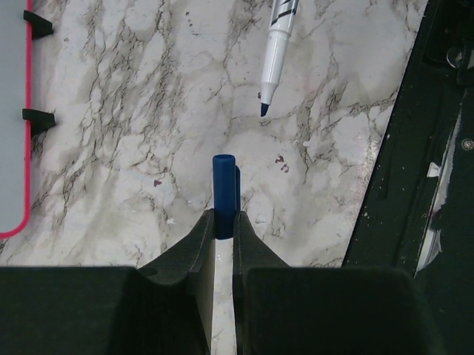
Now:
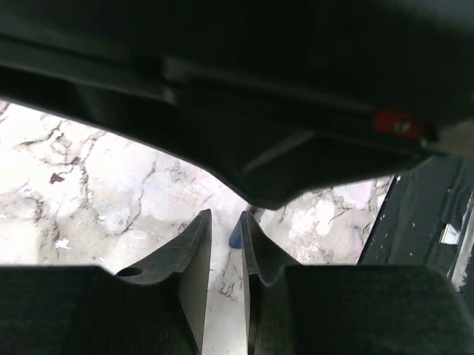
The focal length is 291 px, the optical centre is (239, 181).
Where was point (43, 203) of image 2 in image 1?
[153, 199]
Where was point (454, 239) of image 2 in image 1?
[436, 173]
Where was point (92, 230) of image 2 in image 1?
[186, 210]
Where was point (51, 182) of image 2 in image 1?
[154, 185]
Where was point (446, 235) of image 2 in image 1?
[430, 171]
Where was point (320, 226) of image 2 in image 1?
[332, 181]
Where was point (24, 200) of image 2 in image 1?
[142, 199]
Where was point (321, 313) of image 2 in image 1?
on the gripper
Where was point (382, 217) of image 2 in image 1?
[378, 166]
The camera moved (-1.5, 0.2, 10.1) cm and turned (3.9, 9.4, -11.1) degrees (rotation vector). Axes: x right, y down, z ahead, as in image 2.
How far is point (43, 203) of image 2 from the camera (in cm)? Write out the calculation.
Same point in image 1: (153, 199)
Lens distortion: small
With the camera's turn undone = (153, 199) rotated by (-3.9, -9.4, 11.1) degrees = (94, 198)
Disparity in x = 94 - 43 = 51 px
Pixels from centre = 94 - 239 = -145 px
Depth = (focal length · move right - pixels from centre · move ahead) / disparity = (291 · (-1.5) - (-145) · 10.1) / 51 = (-436.5 - (-1464.5)) / 51 = 1028 / 51 = 20.2 cm
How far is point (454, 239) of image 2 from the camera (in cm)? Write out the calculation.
Same point in image 1: (436, 173)
Lens distortion: small
With the camera's turn undone = (436, 173) rotated by (-3.9, -9.4, 11.1) degrees = (370, 223)
Disparity in x = 370 - 454 = -84 px
Pixels from centre = 370 - 239 = 131 px
Depth = (focal length · move right - pixels from centre · move ahead) / disparity = (291 · (-1.5) - 131 · 10.1) / (-84) = (-436.5 - 1323.1) / (-84) = -1759.6 / (-84) = 20.9 cm
